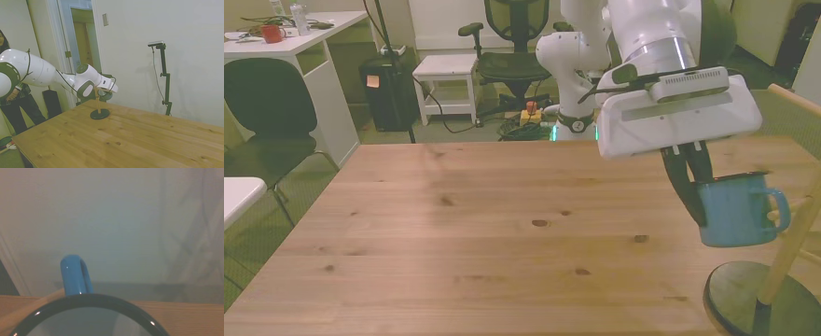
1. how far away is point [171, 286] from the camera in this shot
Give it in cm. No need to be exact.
Its depth is about 75 cm.
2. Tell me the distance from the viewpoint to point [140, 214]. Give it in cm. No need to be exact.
Looks like 58 cm.
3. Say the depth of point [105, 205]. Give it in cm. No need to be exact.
Point [105, 205] sits about 58 cm away.
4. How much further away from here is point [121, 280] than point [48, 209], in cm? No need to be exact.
Point [121, 280] is farther by 15 cm.
